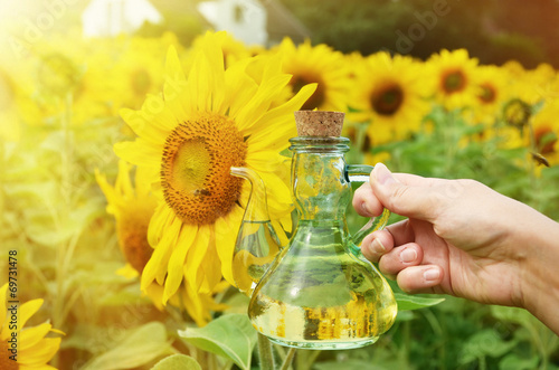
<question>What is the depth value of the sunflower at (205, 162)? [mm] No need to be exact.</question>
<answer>Its depth is about 756mm.</answer>
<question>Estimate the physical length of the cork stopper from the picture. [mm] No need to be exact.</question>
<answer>33mm.</answer>
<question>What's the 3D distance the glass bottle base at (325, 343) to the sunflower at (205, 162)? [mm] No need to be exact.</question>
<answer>They're about 199mm apart.</answer>
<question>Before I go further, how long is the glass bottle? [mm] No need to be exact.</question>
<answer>About 148mm.</answer>
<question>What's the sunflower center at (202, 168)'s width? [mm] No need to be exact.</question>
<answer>roughly 89mm</answer>
